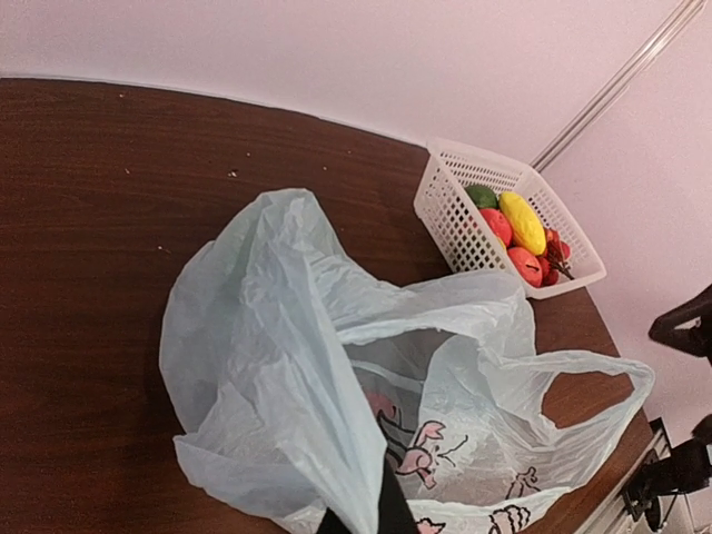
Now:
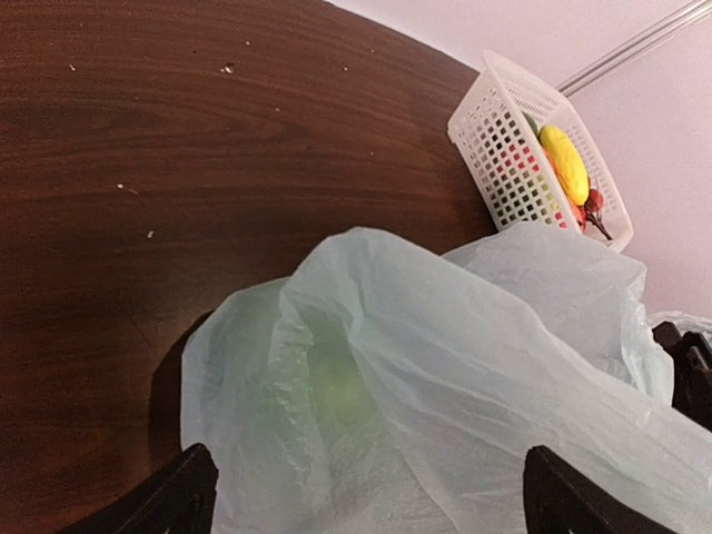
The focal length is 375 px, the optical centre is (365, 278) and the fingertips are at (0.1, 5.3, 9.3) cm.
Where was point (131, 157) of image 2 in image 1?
[167, 230]
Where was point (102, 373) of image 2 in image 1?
[129, 356]
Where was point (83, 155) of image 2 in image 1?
[137, 227]
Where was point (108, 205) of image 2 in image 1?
[151, 258]
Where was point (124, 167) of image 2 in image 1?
[162, 236]
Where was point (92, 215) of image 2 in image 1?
[141, 263]
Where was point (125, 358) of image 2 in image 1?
[145, 348]
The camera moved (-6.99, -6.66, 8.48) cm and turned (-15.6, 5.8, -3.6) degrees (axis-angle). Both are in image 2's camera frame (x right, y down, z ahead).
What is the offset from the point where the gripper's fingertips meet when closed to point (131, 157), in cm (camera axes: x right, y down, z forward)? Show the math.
Match in image 1: (167, 230)
Lens distortion: too large to triangulate
Depth ~ 19.5 cm
Right of the camera ~ -14.6 cm
Down from the camera ~ -7.6 cm
Offset = (right, down, depth) - fingertips = (-14.6, -7.6, 19.5) - (0.1, 5.3, 9.3) = (-14.7, -12.9, 10.2) cm
Between the fingers? no
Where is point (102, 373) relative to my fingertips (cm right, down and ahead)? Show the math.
Match in image 1: (129, 356)
Lens distortion: large, but it has little effect on this depth
Corrected for the turn = (129, 356) rotated by (15.6, -5.8, 3.6) degrees = (75, 238)
Disparity in y = 238 - 373 = -135 px
Pixels from centre = 238 - 278 = -40 px
Depth = (focal length * move down - pixels from centre * move ahead) / disparity = (375 * (-6.66) - (-40) * 8.48) / (-135) = (-2497.5 - (-339.2)) / (-135) = -2158.3 / (-135) = 16.0 cm
Right of the camera ~ -13.8 cm
Down from the camera ~ 5.0 cm
Offset = (right, down, depth) - fingertips = (-13.8, 5.0, 16.0) - (0.1, 5.3, 9.3) = (-13.9, -0.3, 6.7) cm
Between the fingers? no
